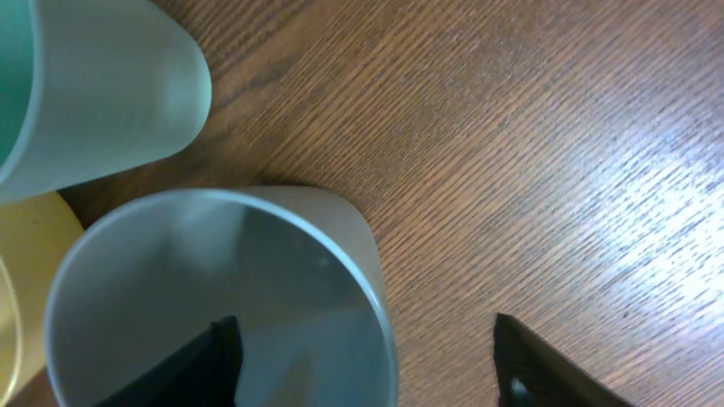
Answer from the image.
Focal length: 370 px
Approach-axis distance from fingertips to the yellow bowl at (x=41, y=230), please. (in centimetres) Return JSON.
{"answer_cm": 4.8}
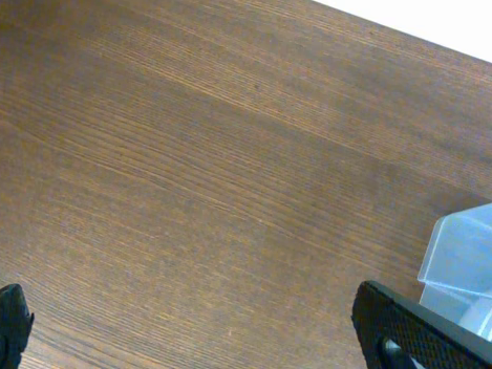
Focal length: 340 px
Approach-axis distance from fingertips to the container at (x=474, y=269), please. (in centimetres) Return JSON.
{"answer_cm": 16.9}
